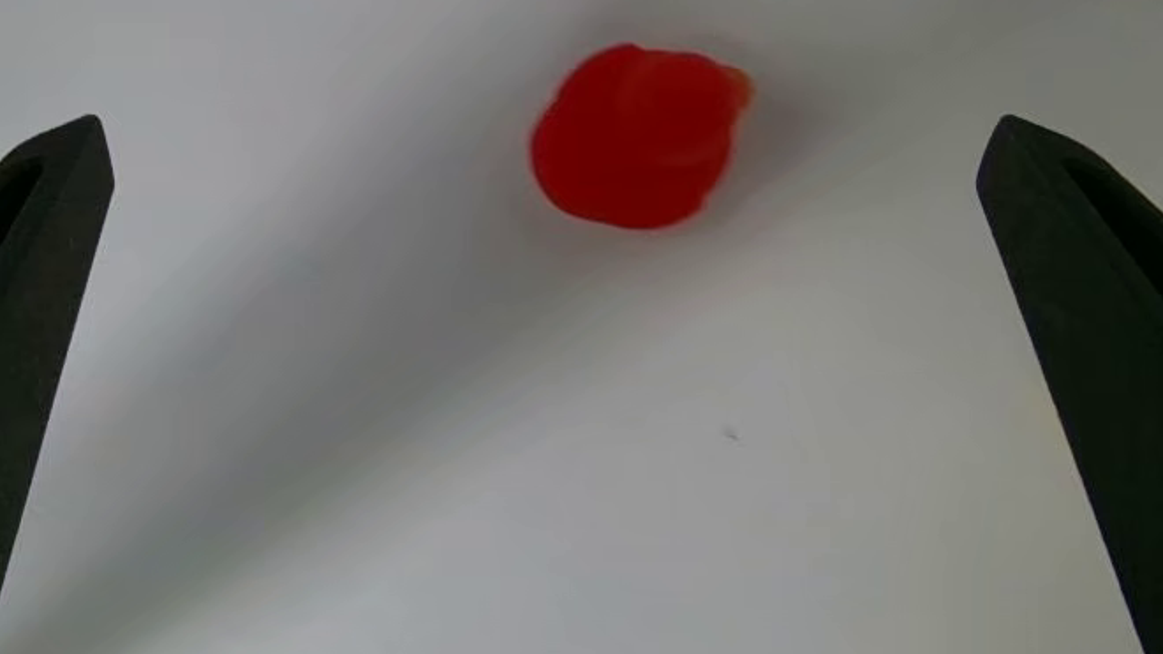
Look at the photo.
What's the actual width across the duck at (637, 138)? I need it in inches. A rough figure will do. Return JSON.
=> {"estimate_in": 2}
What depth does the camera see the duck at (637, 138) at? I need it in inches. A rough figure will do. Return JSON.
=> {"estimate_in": 12}
